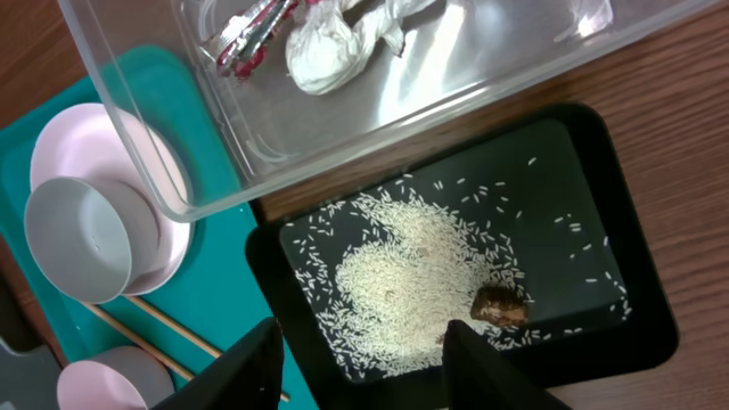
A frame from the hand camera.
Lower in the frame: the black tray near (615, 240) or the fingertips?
The fingertips are lower in the frame.

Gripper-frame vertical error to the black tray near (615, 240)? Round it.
Go 6 cm down.

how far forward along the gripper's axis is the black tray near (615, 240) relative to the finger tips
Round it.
I'd say 16 cm.

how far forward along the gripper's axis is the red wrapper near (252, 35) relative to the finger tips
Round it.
I'd say 19 cm.

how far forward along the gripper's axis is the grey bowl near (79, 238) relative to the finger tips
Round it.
I'd say 25 cm.

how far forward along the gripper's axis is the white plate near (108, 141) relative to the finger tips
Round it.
I'd say 27 cm.

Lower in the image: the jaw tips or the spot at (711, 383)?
In the image, the spot at (711, 383) appears lower than the jaw tips.

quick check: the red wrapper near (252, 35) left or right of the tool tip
Left, no doubt.

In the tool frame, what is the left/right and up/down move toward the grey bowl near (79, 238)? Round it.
The gripper should go 29 cm left and 12 cm down.

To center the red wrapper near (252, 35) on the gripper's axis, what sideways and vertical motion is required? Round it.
Go 7 cm left and 7 cm up.

